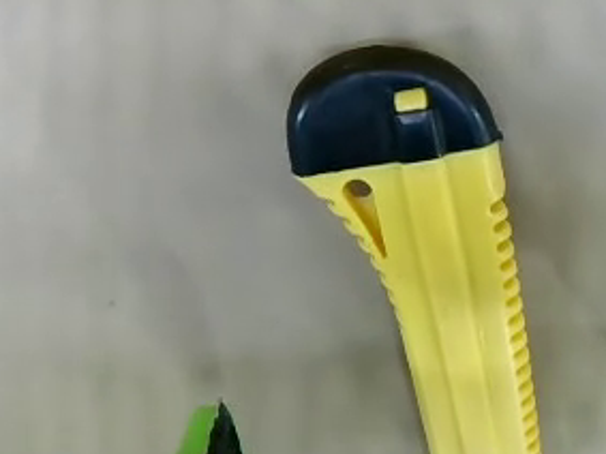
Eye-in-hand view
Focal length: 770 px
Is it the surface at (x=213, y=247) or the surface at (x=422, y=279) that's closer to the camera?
The surface at (x=422, y=279).
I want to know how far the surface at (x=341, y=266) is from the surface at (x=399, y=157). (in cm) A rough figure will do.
4 cm.
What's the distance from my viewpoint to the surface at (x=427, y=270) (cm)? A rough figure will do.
14 cm.
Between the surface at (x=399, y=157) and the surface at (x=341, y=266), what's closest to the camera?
The surface at (x=399, y=157).
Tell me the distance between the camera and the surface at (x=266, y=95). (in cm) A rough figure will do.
15 cm.
